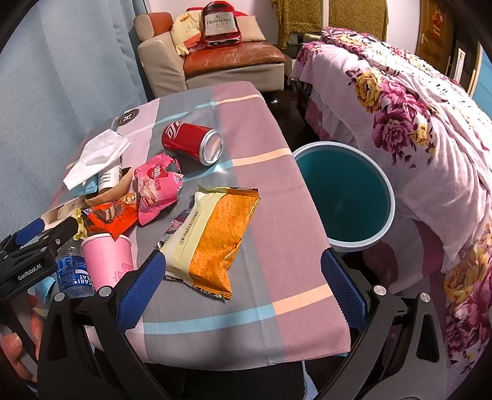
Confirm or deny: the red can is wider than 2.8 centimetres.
yes

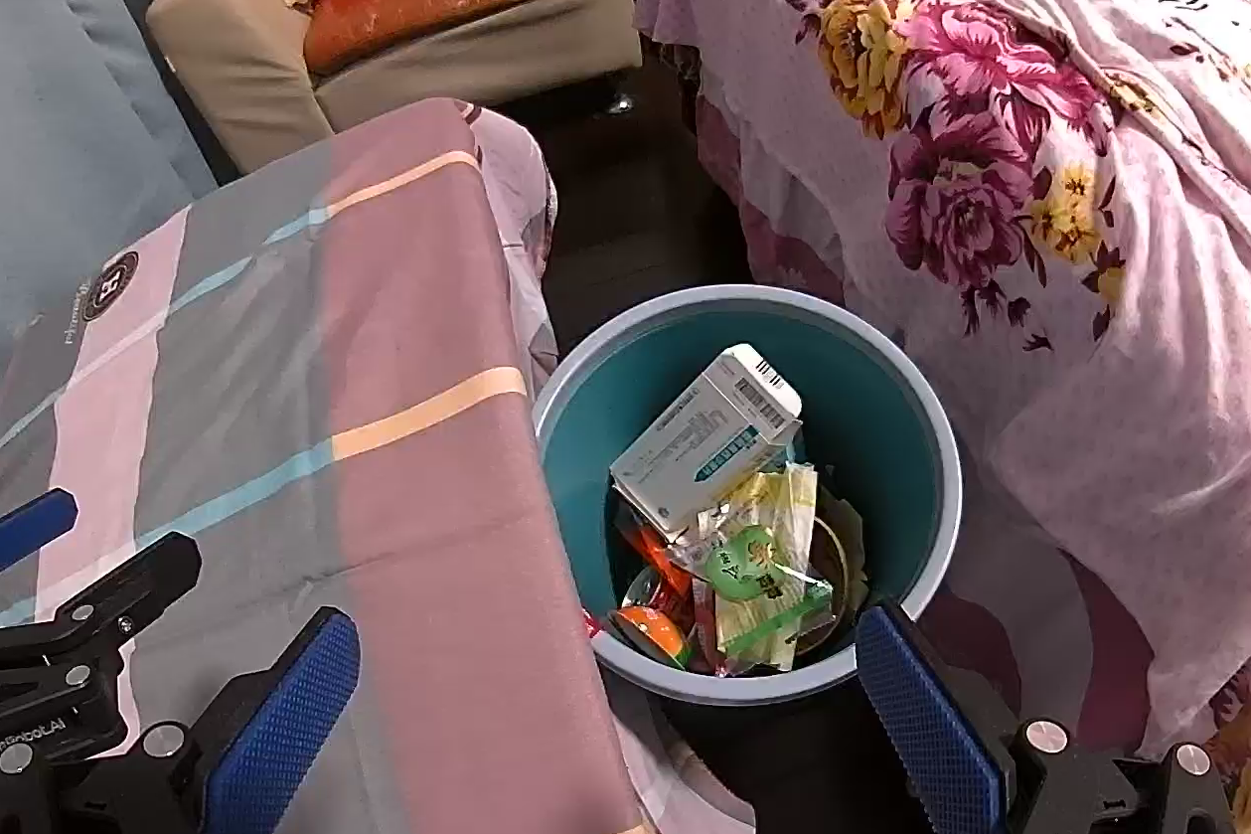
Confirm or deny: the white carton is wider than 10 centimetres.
no

